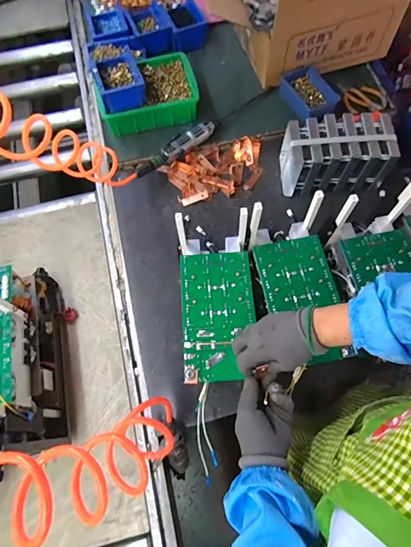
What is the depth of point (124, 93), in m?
0.807
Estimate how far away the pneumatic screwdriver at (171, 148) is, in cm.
85.2
